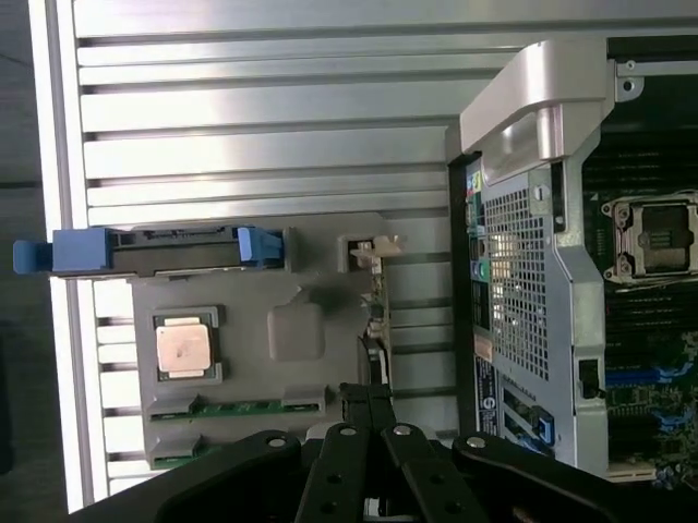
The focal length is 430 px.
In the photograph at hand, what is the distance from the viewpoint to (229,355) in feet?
1.201

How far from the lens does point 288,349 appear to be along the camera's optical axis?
231mm

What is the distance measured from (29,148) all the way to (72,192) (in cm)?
109.9

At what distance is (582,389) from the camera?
212 mm

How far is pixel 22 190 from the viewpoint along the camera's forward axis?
120.2 centimetres

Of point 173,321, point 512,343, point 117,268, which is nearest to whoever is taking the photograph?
point 117,268

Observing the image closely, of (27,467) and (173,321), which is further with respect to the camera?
(27,467)

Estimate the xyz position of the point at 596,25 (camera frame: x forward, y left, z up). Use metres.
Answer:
(0.372, -0.217, 0.212)

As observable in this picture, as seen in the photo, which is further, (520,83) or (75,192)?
(75,192)

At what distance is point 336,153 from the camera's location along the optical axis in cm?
37.3

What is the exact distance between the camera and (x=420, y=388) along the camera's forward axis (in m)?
0.382

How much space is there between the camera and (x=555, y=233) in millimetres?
225

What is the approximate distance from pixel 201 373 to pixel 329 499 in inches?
12.04

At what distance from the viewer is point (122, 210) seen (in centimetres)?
36.8

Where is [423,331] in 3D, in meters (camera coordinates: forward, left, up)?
(0.381, -0.067, -0.058)

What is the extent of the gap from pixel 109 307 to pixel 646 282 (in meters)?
0.463

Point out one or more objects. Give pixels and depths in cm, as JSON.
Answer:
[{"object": "ram", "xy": [240, 408], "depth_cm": 35.5}]

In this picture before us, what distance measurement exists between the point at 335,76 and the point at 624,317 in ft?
1.064
